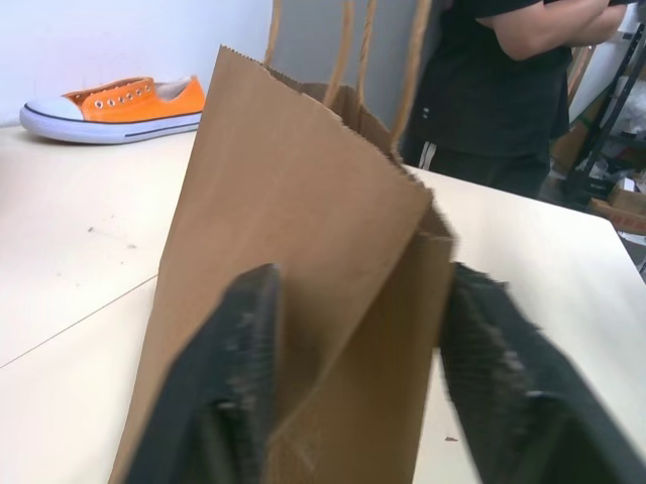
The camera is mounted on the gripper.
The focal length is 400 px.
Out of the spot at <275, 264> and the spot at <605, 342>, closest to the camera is the spot at <275, 264>.
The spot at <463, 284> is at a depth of 8 cm.
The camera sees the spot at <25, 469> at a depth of 17 cm.
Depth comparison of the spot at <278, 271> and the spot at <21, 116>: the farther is the spot at <21, 116>.
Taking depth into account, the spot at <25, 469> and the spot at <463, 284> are 20 cm apart.
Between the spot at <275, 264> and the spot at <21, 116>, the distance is 52 cm.
